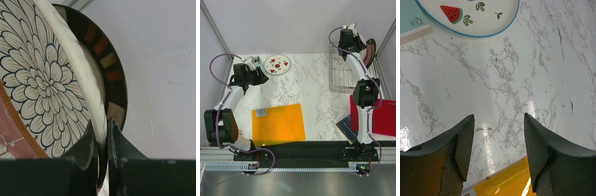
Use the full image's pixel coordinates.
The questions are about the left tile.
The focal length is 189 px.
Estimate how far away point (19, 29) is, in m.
0.18
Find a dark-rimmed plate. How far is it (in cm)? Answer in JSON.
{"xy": [109, 62], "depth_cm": 21.5}
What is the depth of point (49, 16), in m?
0.09
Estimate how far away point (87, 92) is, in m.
0.10
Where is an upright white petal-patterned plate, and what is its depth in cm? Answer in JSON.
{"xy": [45, 81], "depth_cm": 20.2}
